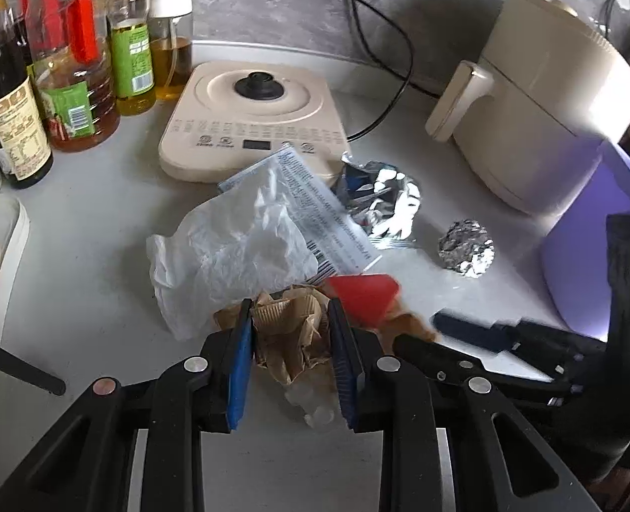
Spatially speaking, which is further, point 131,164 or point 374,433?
point 131,164

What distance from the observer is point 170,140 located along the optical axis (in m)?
0.23

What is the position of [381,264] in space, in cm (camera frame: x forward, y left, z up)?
(24.0, -5.3, -0.7)

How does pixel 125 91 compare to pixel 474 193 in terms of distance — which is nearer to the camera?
pixel 125 91

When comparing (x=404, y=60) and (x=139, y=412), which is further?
(x=404, y=60)

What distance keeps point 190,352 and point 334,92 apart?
38.0cm

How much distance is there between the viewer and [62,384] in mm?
126

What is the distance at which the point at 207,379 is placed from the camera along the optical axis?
0.07 metres

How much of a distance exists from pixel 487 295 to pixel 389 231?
11.9 centimetres

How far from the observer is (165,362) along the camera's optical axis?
0.16 m

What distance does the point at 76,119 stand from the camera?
0.658 ft

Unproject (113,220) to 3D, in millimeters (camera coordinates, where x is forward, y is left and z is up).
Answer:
(203, 158, 26)

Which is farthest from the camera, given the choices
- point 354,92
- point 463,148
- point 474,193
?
point 354,92

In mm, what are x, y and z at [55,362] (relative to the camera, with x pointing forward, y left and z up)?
(135, 163, -73)

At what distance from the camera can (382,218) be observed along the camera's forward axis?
0.23m

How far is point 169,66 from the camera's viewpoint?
0.28 meters

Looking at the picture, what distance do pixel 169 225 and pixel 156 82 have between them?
0.677 feet

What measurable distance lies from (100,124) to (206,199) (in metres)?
0.15

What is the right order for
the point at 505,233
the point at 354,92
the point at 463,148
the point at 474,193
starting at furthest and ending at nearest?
the point at 354,92 → the point at 463,148 → the point at 474,193 → the point at 505,233

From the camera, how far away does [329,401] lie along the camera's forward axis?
0.15 meters

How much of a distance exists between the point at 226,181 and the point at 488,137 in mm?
313

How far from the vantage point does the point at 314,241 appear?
0.20 meters

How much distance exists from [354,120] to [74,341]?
0.37 meters
